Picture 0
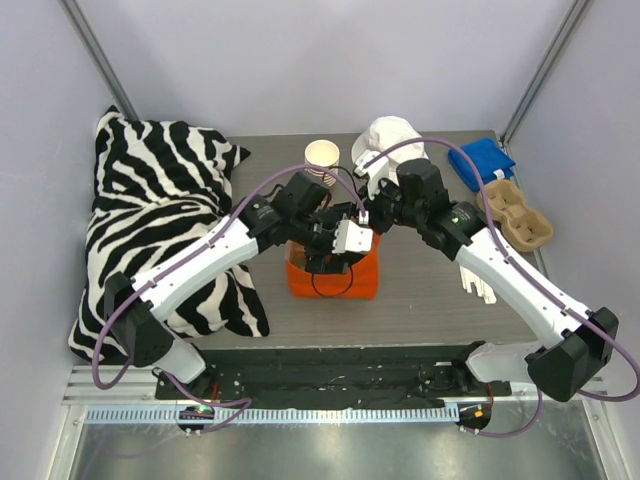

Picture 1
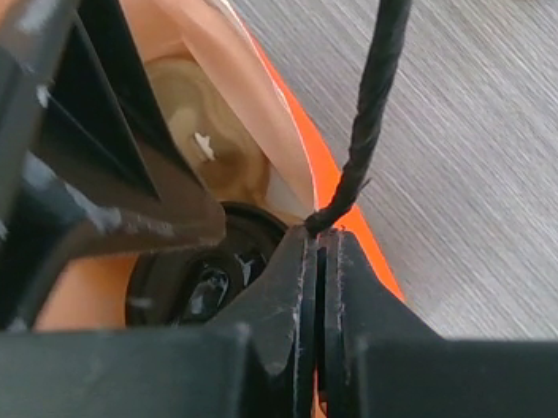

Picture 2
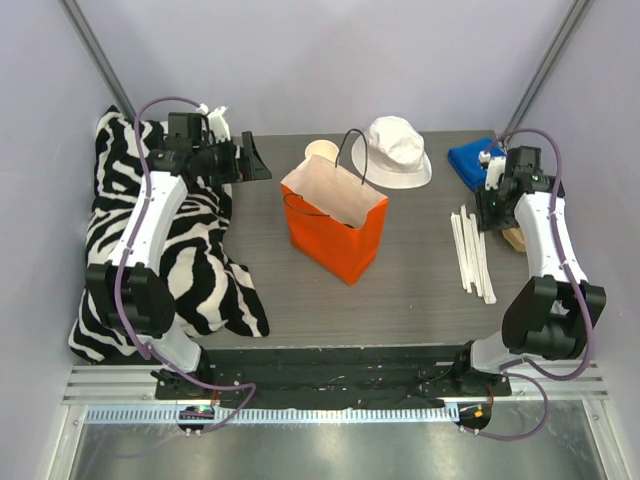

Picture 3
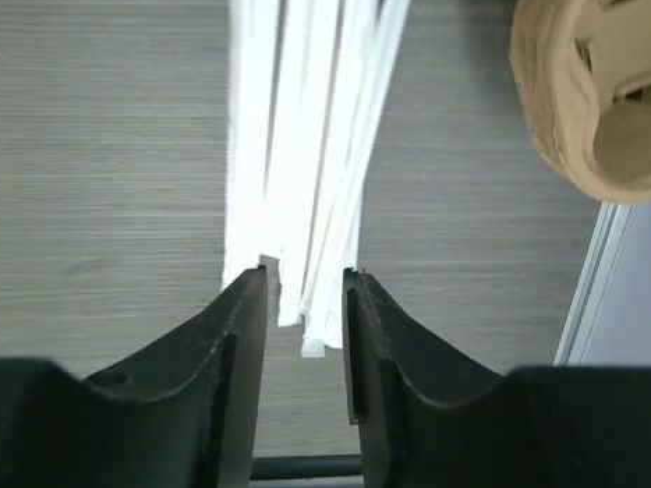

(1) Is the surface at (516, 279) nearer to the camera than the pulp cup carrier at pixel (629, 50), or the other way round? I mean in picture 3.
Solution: The closer one is the pulp cup carrier at pixel (629, 50).
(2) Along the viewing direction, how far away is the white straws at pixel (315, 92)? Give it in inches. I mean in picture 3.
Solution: Close to 10.1 inches.
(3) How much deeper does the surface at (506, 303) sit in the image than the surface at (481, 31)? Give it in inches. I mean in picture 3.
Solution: Around 3.1 inches deeper.
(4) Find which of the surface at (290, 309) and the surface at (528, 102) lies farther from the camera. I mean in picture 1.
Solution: I think the surface at (528, 102).
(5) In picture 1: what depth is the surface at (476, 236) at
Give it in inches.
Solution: I'd say 15.4 inches.
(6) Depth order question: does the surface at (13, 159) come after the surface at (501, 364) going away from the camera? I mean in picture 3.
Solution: nope
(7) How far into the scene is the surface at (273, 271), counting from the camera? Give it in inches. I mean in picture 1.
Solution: Looks like 4.4 inches.
